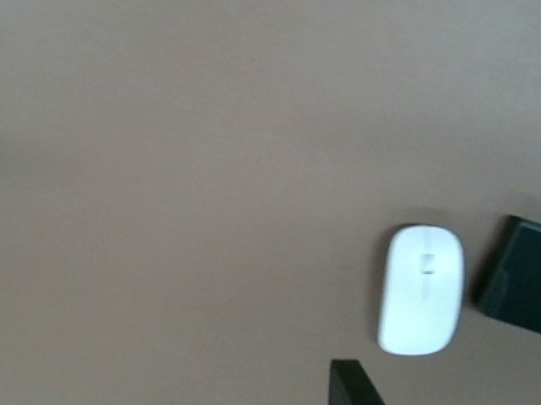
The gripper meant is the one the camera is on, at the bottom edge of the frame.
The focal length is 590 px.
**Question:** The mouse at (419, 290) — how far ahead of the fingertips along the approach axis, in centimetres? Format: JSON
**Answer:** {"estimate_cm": 29.1}

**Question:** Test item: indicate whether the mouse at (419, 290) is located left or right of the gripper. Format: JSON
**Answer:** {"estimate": "right"}

